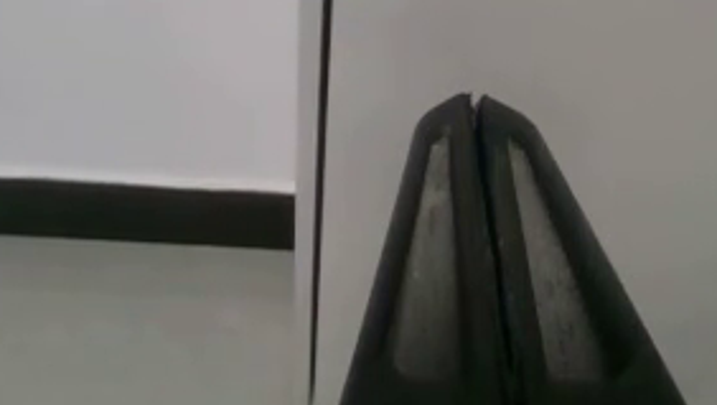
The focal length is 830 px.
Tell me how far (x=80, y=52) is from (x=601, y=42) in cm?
45.2

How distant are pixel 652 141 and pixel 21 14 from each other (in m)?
0.474

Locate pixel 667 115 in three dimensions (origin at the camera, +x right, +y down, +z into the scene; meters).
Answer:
(0.126, -0.035, 0.331)

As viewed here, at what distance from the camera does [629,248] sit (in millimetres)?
386

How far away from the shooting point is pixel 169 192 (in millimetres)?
720

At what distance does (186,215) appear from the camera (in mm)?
735

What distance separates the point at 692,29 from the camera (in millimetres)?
302

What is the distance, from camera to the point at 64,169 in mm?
715

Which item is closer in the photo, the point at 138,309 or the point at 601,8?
the point at 601,8

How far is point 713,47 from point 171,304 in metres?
0.519

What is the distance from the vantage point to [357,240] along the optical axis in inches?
14.60

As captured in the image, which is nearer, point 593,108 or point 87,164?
point 593,108

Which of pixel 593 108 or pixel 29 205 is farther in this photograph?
pixel 29 205

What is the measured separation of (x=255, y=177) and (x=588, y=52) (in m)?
0.449

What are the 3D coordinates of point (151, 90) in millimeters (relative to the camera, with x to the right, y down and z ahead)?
(-162, -89, 660)

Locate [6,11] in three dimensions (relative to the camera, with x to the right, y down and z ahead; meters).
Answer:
(-0.256, -0.140, 0.615)

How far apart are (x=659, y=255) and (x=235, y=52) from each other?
366 mm

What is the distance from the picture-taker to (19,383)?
662 millimetres

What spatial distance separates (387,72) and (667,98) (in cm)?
11.4

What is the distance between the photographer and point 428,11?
29.2 centimetres

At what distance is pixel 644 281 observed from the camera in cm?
40.4
